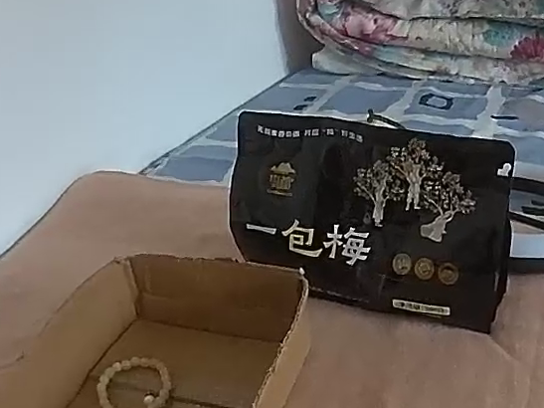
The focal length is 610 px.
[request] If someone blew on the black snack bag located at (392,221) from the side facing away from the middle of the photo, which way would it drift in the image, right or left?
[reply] left
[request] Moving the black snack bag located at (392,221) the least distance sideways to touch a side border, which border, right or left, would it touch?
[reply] right
